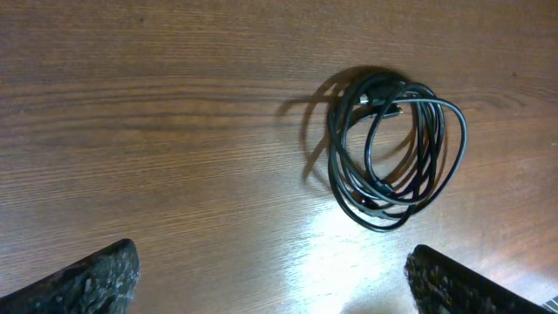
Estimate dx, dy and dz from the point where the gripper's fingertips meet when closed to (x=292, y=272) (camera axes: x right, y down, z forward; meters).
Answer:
(0.013, 0.079, 0.183)

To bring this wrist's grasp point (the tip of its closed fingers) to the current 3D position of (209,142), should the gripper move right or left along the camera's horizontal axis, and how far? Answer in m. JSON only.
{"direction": "left", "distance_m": 0.054}

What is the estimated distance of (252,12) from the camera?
8.46 inches

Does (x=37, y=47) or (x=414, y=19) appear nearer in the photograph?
(x=37, y=47)

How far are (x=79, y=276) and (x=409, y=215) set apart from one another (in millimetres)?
290

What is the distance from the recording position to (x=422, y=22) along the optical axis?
11.13 inches

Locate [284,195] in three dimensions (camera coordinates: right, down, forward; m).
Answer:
(0.004, 0.034, 0.258)

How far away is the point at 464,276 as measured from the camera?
0.07m

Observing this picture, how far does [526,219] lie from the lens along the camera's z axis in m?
0.44

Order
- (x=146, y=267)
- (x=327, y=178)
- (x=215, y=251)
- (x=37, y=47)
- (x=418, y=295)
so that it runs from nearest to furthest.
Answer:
(x=418, y=295), (x=37, y=47), (x=146, y=267), (x=215, y=251), (x=327, y=178)

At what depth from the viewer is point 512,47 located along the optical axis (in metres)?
0.35

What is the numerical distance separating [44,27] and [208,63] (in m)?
0.10

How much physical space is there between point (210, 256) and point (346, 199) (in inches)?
5.50

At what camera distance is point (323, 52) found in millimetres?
245

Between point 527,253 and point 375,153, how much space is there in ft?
1.31

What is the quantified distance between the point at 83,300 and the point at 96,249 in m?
0.16

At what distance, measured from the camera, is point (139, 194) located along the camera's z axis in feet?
0.68

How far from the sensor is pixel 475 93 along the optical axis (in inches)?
13.20

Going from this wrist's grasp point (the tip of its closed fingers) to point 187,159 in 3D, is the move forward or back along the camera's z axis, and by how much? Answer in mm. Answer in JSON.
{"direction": "forward", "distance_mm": 122}

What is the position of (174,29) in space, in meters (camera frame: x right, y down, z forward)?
(-0.073, -0.090, 0.196)

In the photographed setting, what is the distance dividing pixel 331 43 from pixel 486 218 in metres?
0.34

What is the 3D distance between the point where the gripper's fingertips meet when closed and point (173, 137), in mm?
147

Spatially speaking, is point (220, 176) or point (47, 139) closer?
point (47, 139)

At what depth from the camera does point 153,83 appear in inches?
7.77

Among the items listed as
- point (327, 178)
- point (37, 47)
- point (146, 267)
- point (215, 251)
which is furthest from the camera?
point (327, 178)

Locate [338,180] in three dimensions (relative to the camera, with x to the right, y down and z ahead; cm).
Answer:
(5.1, 1.9, 24.6)

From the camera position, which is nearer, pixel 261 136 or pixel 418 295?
pixel 418 295
